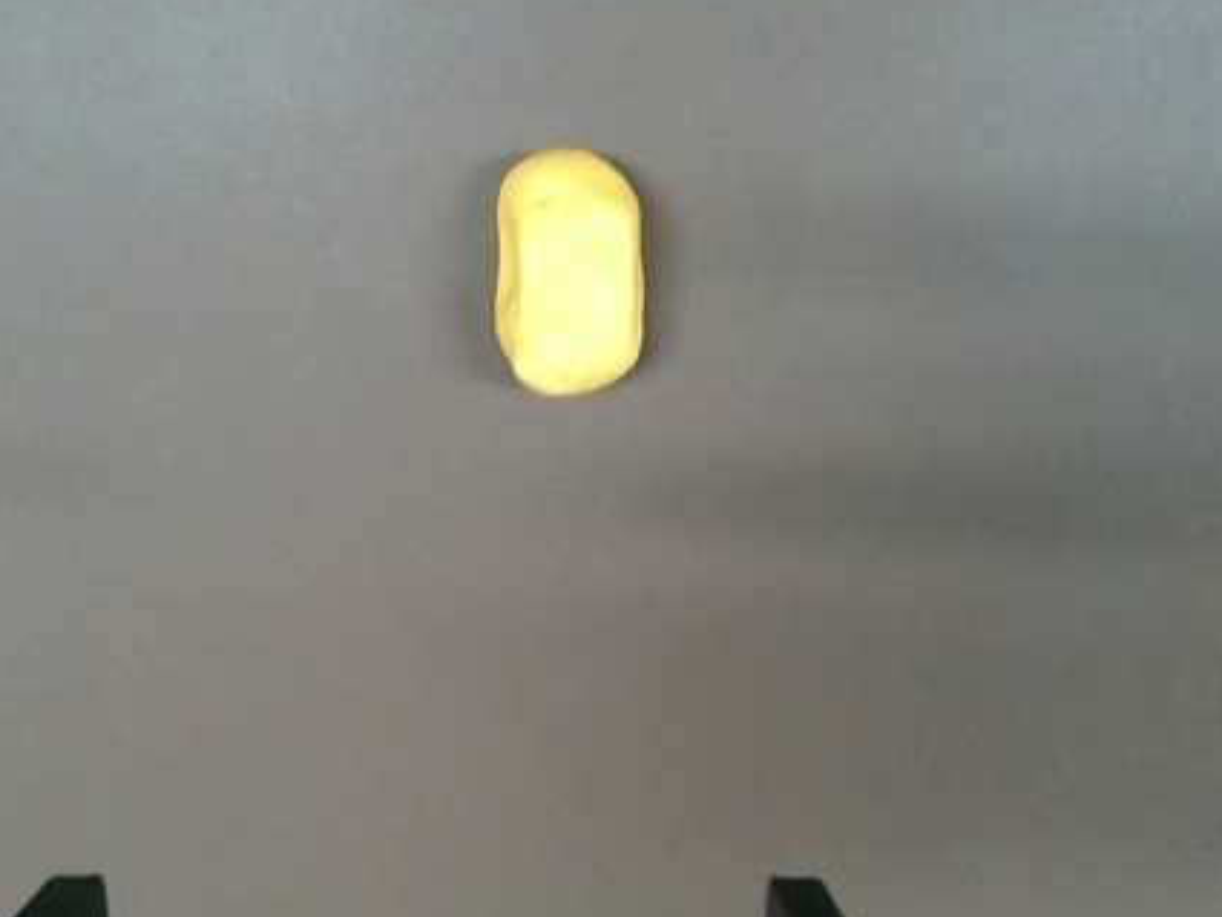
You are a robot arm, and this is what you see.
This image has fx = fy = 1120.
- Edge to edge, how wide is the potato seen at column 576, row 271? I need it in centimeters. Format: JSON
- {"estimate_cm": 5.6}
